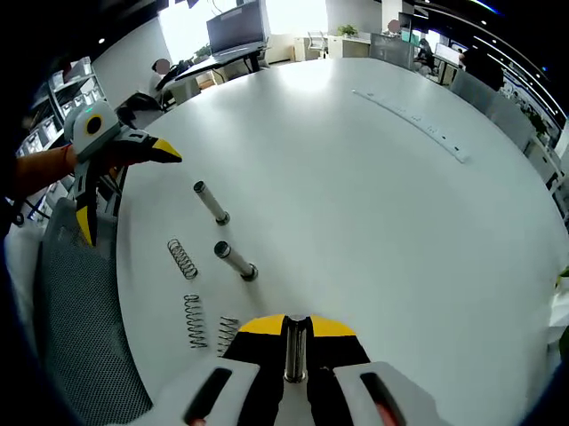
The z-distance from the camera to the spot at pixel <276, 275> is 17cm.
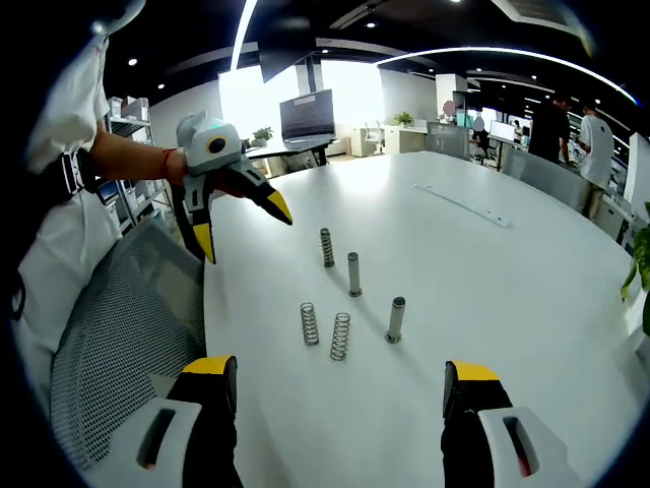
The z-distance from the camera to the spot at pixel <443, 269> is 28cm.
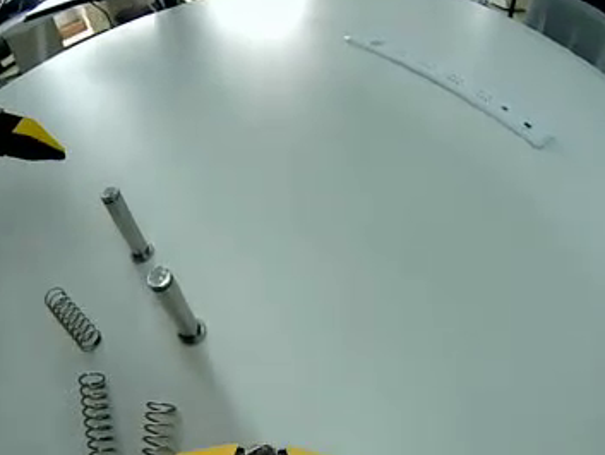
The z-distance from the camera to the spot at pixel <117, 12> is 183cm.
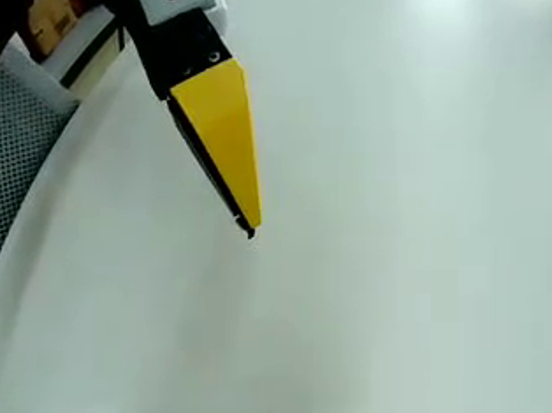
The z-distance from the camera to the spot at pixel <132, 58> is 25cm.
